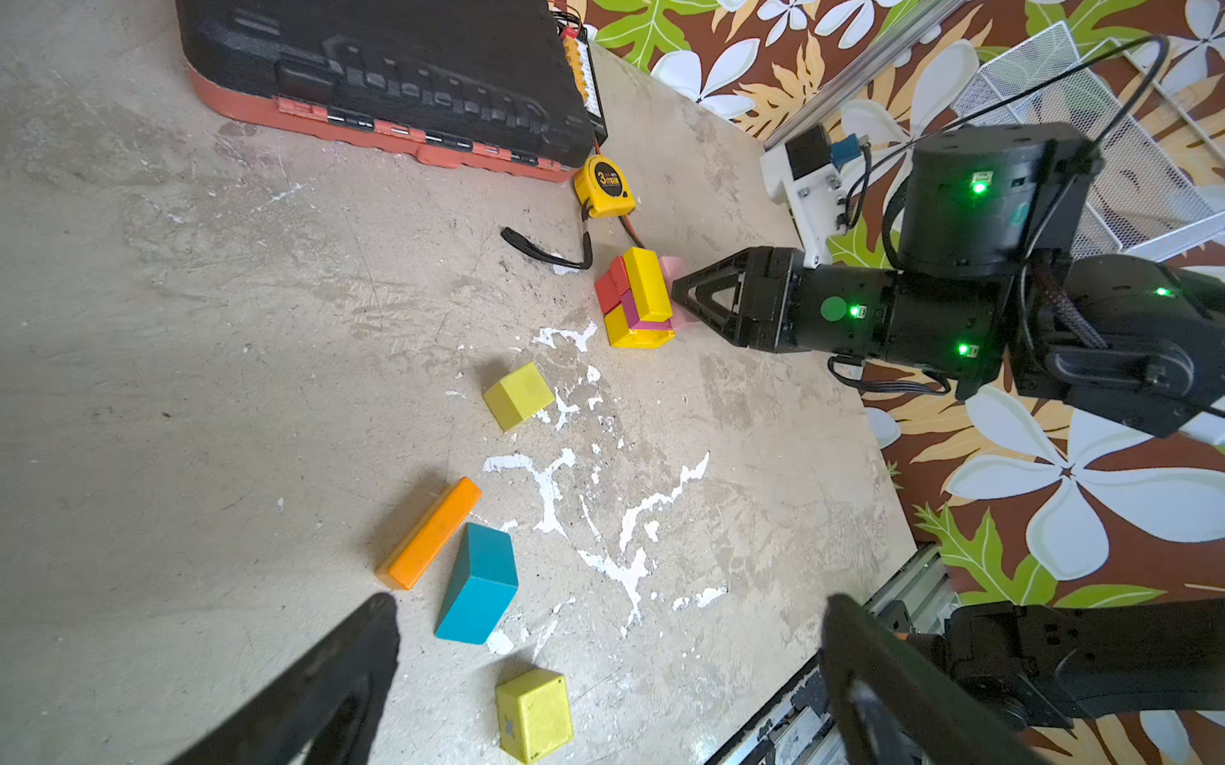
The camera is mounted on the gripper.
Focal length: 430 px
Any idea how wide the teal block is?
(A) 5mm
(B) 19mm
(C) 10mm
(D) 36mm
Answer: (D) 36mm
How far is the orange bar at 406,564 to the teal block at 482,588?
(A) 70mm
(B) 43mm
Answer: (B) 43mm
